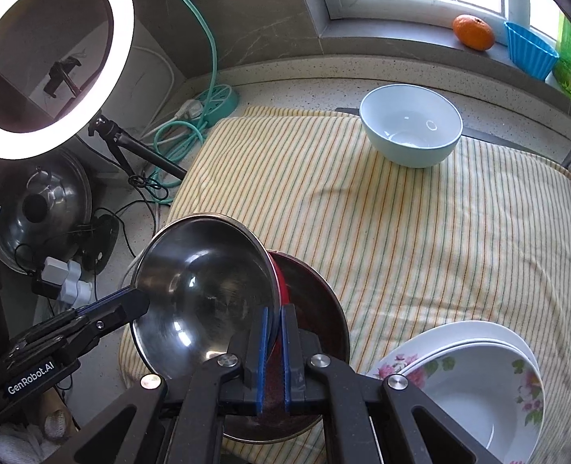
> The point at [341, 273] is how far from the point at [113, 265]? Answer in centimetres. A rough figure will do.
41 cm.
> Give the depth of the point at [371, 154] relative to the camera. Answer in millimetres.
266 mm.
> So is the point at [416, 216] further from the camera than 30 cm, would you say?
Nope.
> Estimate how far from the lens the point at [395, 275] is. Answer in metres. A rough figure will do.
0.21 m.
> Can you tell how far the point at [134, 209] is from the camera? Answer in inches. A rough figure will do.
17 in.
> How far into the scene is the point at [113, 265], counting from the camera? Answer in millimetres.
383 mm.
